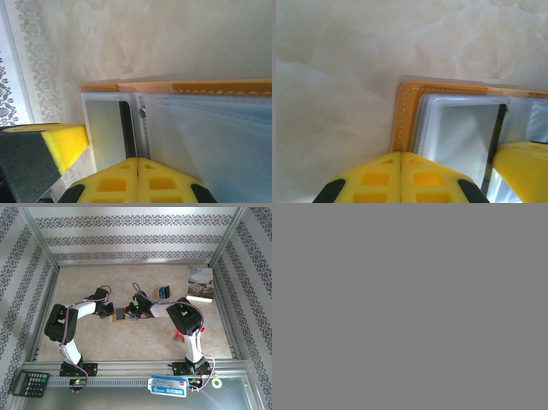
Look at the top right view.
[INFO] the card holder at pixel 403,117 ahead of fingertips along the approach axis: 0.8cm
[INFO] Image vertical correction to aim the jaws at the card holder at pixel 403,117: Up
